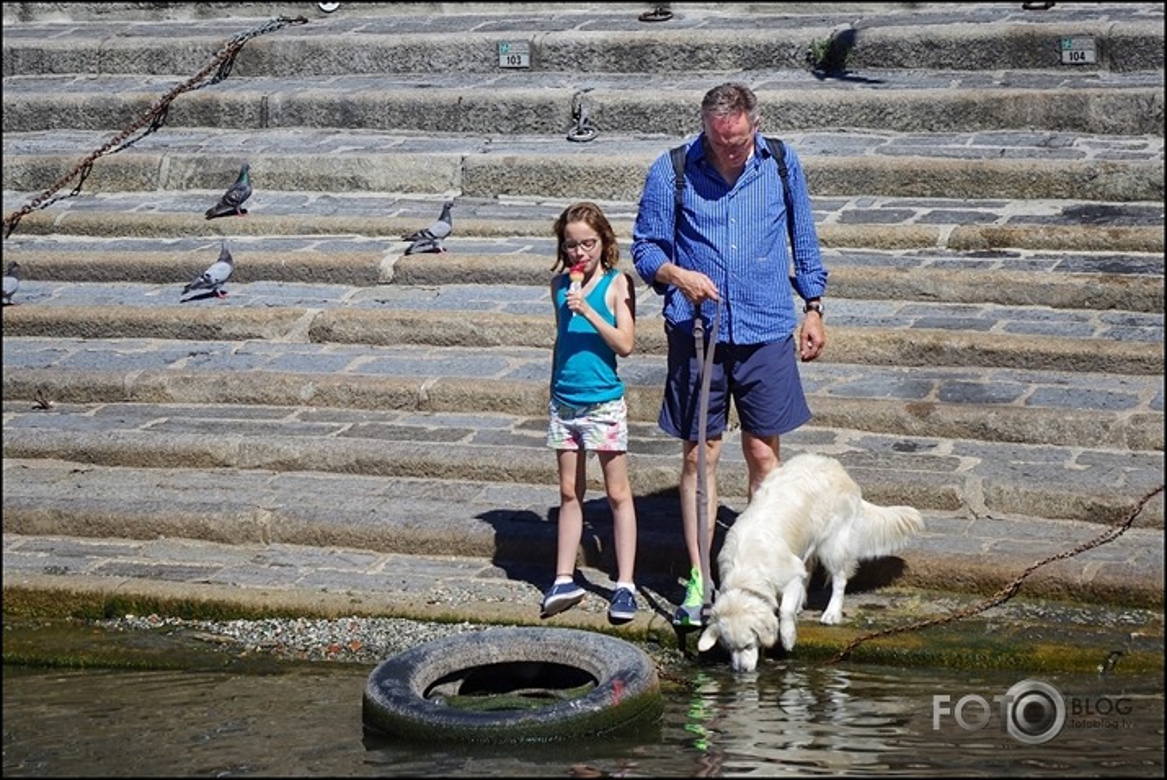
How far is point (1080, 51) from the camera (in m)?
12.430
